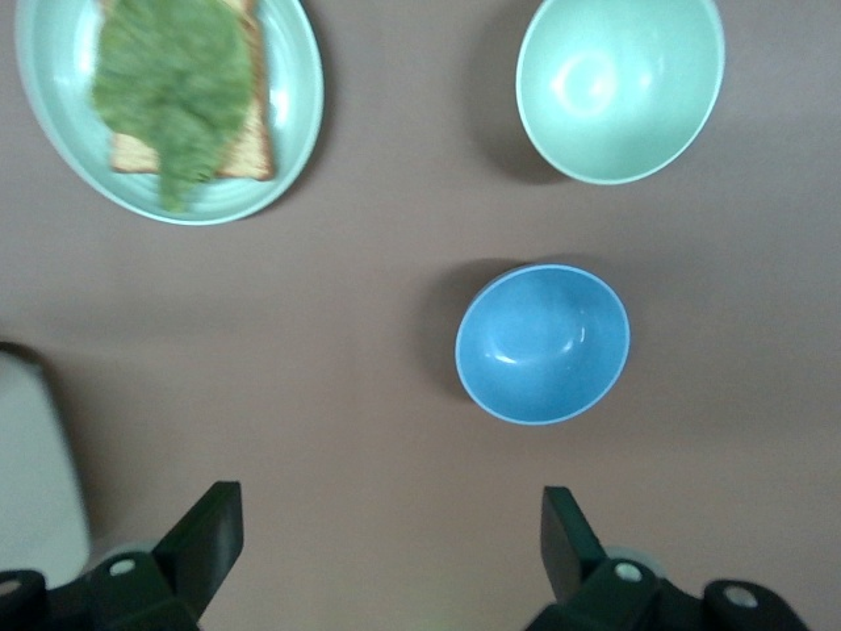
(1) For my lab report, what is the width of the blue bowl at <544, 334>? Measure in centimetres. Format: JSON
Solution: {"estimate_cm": 13.4}
